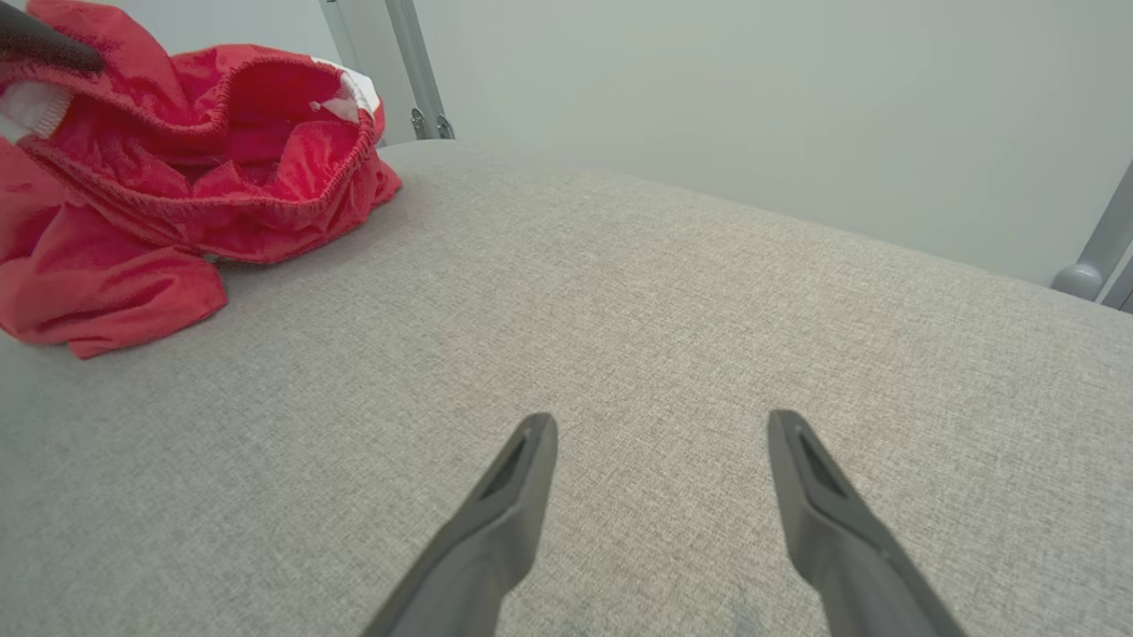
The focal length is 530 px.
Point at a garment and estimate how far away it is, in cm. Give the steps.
Position in the image: (159, 181)
Opposite edges: (135, 346), (209, 47)
Size in the image = √((209 - 135)² + (346 - 47)²) = 308 px
Physical size ≈ 16.8 cm
Distance = focal length × physical size / size in the image = 530 × 16.8 / 308 = 28.9 cm
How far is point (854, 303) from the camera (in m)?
0.26
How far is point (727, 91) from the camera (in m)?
0.62
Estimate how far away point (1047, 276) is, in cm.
54.1
